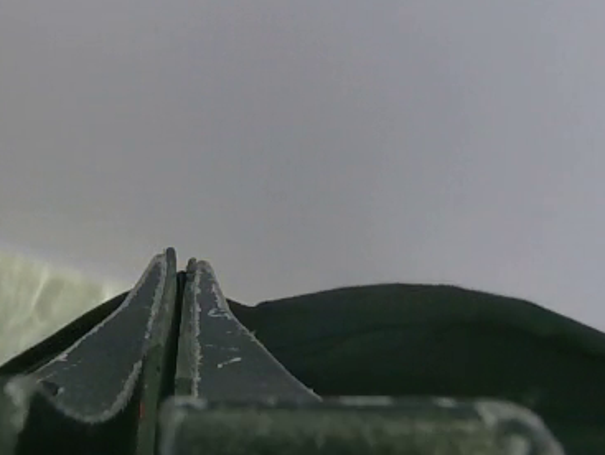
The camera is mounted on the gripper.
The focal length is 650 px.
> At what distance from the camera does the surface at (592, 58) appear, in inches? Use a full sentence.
The distance from the camera to the surface at (592, 58) is 21.0 in.
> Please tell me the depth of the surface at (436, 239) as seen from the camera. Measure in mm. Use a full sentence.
Looking through the camera, the surface at (436, 239) is about 713 mm away.
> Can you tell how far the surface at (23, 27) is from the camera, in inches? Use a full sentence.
In camera coordinates, the surface at (23, 27) has a depth of 17.9 in.
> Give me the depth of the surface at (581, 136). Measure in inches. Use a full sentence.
The camera is separated from the surface at (581, 136) by 23.8 in.
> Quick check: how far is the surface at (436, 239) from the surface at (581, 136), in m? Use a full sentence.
The 3D distance between the surface at (436, 239) and the surface at (581, 136) comes to 0.178 m.
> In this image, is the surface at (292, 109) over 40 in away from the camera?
Nope.
